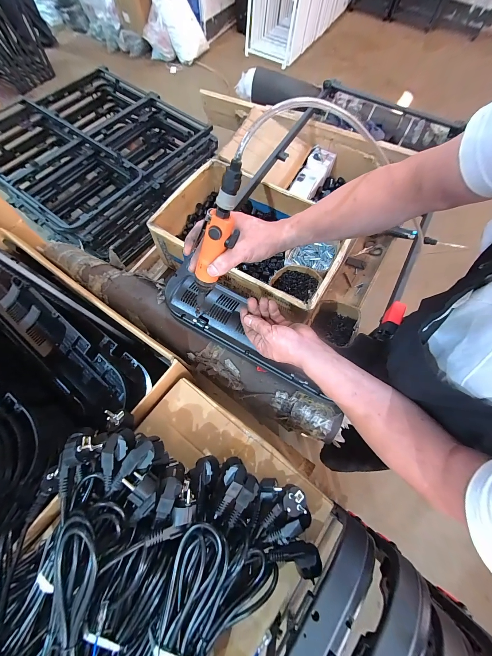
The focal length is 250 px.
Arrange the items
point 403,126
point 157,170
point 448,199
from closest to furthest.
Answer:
1. point 448,199
2. point 403,126
3. point 157,170

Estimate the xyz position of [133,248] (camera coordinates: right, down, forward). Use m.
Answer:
(-0.658, -0.464, 1.454)

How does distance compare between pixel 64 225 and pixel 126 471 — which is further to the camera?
pixel 64 225

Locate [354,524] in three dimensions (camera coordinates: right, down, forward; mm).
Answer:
(156, 283, 358)

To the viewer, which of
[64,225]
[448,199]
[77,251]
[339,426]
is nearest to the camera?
[448,199]

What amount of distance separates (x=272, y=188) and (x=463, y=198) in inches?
20.61

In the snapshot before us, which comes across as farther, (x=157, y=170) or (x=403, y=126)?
(x=157, y=170)

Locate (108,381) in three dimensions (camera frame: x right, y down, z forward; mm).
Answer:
(-267, 105, 483)

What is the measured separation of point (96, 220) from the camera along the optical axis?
125.5 cm

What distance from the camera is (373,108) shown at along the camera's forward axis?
2.809ft

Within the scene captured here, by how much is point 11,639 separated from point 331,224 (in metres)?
0.681

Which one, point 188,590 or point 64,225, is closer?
point 188,590

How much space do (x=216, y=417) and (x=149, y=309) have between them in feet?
0.970

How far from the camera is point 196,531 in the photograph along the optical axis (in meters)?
0.328

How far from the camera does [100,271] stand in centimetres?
62.3

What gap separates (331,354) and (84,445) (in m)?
0.382

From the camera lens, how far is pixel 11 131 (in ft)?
4.880

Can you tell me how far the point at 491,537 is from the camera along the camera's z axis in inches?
9.39

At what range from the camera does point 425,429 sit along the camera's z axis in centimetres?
34.0

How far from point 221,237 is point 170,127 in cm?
177.0

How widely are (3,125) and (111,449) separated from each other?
2.182m

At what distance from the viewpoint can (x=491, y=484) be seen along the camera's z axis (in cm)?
24.4

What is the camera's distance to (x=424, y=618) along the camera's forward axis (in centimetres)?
29.6
